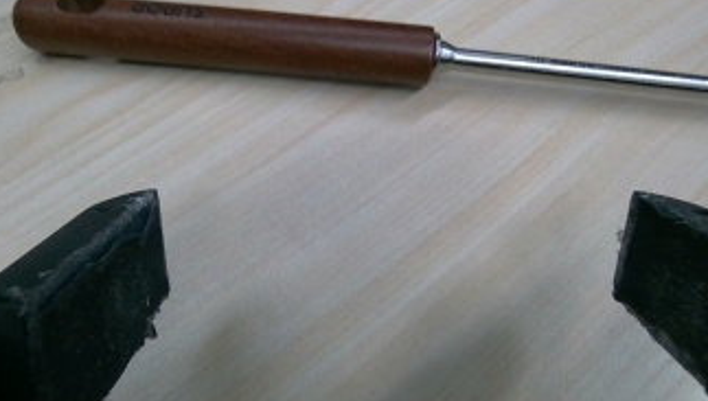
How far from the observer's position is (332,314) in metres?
0.118

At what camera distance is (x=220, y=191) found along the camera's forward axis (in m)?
0.131

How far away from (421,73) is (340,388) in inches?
3.52

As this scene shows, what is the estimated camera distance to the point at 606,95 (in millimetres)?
153

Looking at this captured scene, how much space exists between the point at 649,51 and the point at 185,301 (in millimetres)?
170

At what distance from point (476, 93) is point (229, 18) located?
0.080 m

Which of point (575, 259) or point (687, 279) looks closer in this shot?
point (687, 279)

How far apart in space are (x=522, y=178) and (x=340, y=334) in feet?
0.224

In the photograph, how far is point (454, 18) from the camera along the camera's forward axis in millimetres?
165

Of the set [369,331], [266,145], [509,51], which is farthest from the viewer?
[509,51]

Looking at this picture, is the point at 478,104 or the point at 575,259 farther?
the point at 478,104

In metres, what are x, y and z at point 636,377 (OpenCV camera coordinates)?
(0.067, 0.042, 0.115)

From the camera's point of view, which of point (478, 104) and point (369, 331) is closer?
point (369, 331)

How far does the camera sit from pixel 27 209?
0.126 meters

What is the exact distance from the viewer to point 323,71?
14.2cm

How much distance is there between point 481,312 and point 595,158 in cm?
6.1

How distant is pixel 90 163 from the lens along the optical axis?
0.437 feet

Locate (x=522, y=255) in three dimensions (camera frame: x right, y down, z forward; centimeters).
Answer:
(4.5, 1.4, 12.7)

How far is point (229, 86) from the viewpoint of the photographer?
0.482 feet

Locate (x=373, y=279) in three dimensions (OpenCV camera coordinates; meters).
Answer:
(0.005, 0.020, 0.122)

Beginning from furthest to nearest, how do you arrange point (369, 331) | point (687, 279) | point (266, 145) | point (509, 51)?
1. point (509, 51)
2. point (266, 145)
3. point (369, 331)
4. point (687, 279)

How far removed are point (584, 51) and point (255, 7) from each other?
11.5 centimetres

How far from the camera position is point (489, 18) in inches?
6.53
